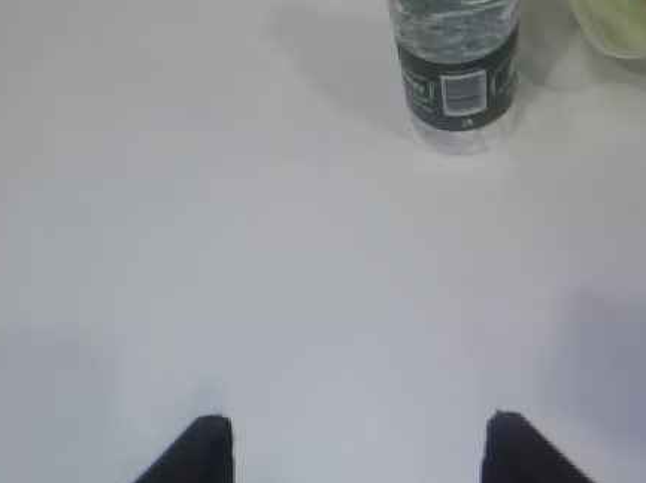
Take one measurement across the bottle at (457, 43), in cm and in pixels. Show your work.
Actual span: about 5.5 cm
Endpoints: (396, 43), (516, 43)
Apparent span = 516 - 396 = 120 px
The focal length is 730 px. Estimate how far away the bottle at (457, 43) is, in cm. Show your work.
Distance from the camera = focal length * actual span / apparent span = 730 * 5.5 / 120 = 33.5 cm
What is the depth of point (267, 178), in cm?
41.8
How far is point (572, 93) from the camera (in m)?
0.402
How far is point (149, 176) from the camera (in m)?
0.436
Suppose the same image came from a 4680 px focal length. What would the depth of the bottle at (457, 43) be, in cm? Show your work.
Distance from the camera = focal length * actual span / apparent span = 4680 * 5.5 / 120 = 214.5 cm
